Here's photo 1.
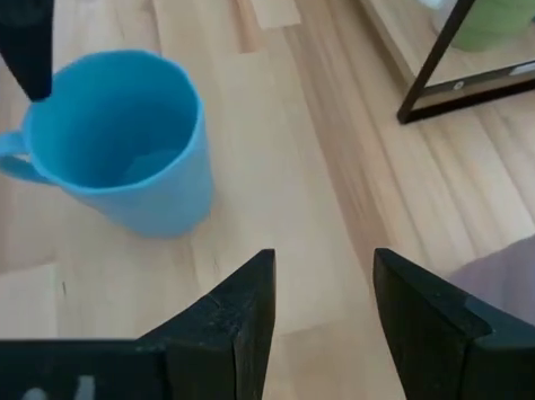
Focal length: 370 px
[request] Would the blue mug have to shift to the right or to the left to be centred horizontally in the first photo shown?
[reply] Right.
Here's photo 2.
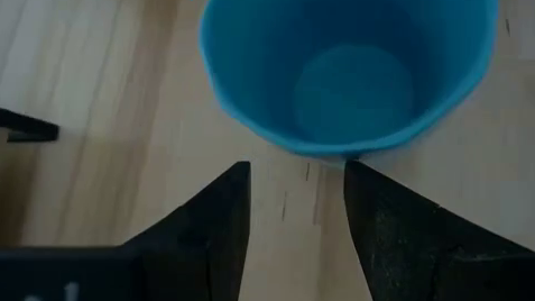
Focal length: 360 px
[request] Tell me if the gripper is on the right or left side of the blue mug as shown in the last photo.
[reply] Left.
